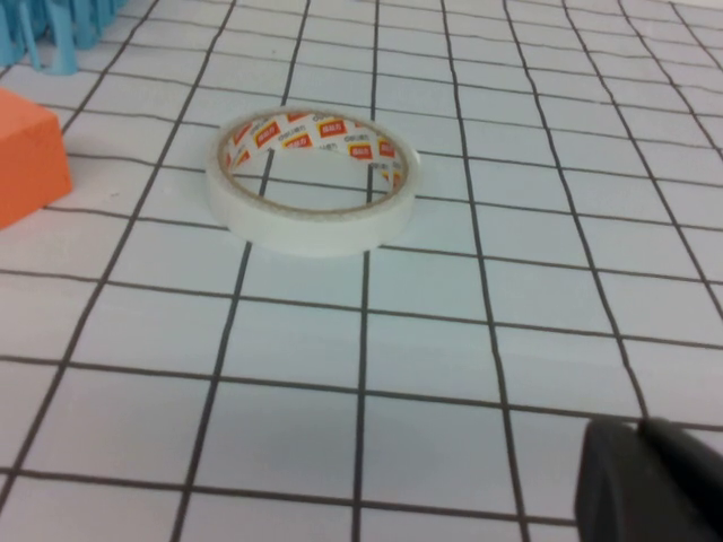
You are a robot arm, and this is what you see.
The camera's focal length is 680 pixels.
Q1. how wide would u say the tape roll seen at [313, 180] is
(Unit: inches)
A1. My estimate is 3.5 in.

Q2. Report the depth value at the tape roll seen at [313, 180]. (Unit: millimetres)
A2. Roughly 317 mm from the viewpoint.

